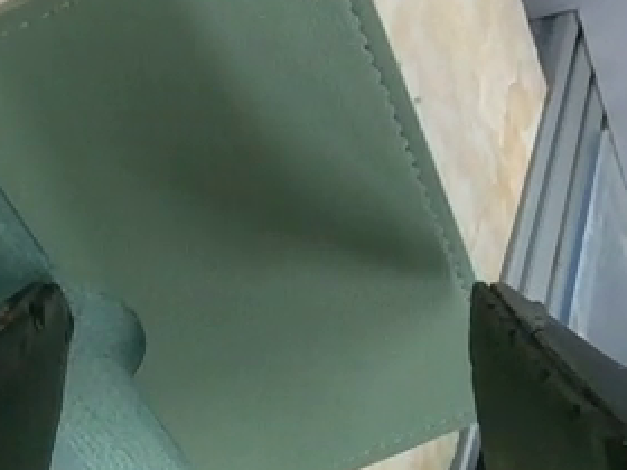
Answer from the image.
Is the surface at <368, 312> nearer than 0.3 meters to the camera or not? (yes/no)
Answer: Yes
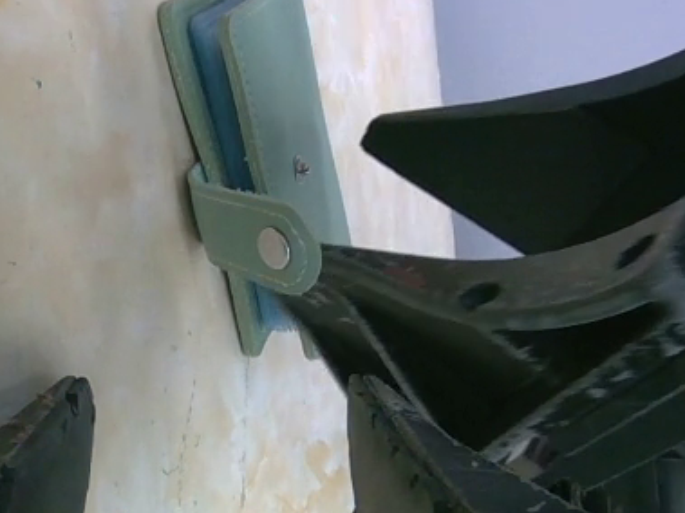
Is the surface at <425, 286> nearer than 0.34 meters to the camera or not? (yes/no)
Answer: Yes
